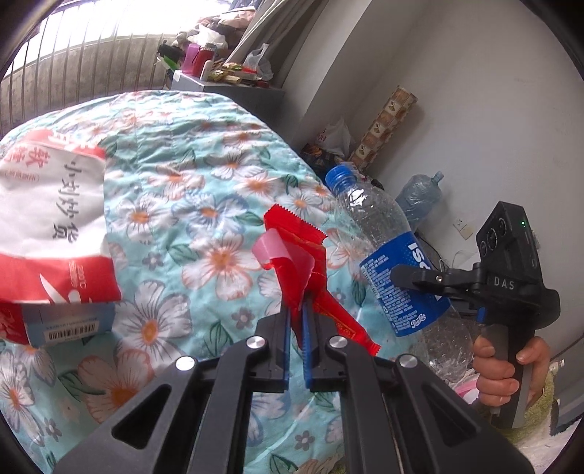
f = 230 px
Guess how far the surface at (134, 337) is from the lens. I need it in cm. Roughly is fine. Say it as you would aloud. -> twelve centimetres
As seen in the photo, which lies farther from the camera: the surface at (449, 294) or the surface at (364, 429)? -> the surface at (449, 294)
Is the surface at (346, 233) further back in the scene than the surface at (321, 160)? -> nope
